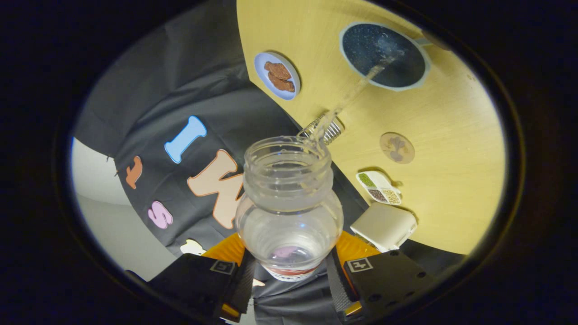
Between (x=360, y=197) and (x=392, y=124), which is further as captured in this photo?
(x=360, y=197)

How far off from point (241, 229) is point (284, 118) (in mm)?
697

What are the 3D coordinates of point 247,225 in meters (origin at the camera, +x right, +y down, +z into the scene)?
(-0.028, 0.041, 0.083)

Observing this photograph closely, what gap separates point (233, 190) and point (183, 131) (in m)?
0.492

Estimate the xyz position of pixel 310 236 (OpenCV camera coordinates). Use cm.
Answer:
(1.1, 4.6, 7.8)

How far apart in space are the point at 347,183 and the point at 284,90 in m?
0.581

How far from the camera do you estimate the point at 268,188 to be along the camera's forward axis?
7.2 centimetres

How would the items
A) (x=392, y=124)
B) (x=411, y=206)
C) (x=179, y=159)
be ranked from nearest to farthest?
(x=392, y=124)
(x=411, y=206)
(x=179, y=159)

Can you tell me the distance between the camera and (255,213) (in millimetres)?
81

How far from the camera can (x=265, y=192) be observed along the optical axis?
0.239 feet

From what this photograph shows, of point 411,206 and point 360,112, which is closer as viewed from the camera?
point 360,112

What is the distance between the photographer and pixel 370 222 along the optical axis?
0.419m

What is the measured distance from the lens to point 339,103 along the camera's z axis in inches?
12.74

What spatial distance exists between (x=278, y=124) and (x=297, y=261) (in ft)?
2.294

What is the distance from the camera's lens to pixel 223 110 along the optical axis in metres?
0.668

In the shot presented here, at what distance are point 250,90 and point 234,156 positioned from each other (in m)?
0.428

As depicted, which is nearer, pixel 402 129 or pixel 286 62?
pixel 402 129

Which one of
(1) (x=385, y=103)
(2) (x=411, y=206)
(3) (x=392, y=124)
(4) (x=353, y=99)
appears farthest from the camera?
(2) (x=411, y=206)

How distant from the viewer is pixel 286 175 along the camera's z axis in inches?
2.71

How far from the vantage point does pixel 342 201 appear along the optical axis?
726 millimetres

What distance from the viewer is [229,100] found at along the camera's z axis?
0.667 m

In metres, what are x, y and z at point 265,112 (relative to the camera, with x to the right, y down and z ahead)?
(-0.134, -0.322, 0.691)

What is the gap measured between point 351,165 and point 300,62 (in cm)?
44.9
